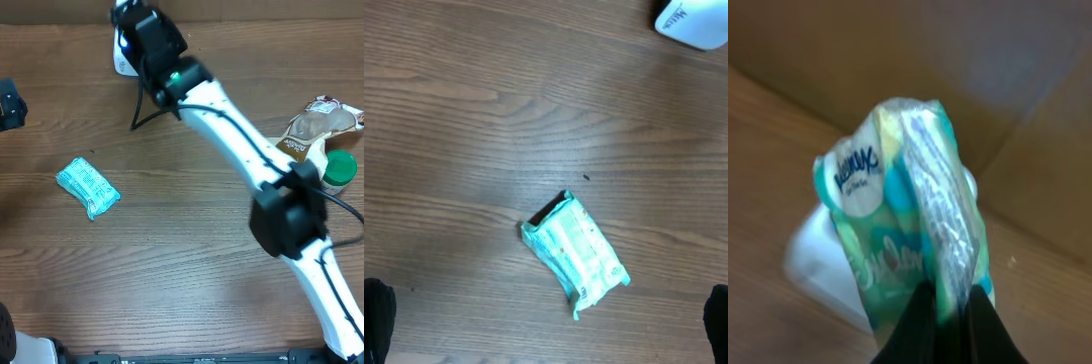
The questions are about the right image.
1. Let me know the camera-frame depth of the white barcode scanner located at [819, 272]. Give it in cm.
24.6
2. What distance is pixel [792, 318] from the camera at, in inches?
9.9
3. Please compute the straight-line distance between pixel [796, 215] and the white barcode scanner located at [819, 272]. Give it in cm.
6.4
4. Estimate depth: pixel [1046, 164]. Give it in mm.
265
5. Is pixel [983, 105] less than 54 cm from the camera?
Yes
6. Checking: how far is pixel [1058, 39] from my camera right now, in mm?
197
